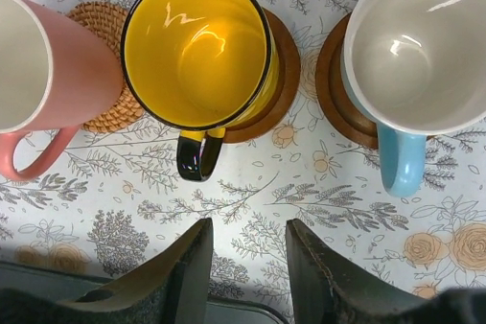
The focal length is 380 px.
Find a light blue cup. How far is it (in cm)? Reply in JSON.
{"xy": [435, 44], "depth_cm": 24.8}
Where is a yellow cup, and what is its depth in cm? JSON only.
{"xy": [201, 60], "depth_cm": 29.1}
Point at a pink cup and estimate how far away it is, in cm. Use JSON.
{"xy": [24, 70], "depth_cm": 26.6}
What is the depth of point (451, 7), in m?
0.199
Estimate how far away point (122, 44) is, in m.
0.216
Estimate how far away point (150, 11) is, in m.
0.220
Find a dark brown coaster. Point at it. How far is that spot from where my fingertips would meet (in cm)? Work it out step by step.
Where the fingertips would meet: pixel (248, 227), depth ≈ 14.9 cm
Dark brown coaster: pixel (350, 123), depth ≈ 28.2 cm
Forward = object depth - fingertip depth = 28.2 - 14.9 = 13.3 cm
Right of the fingertips ≈ 7.6 cm
Down from the fingertips ≈ -6.2 cm
Straight-line distance = √(forward² + right² + down²) = √(13.3² + 7.6² + (-6.2)²) = 16.5 cm
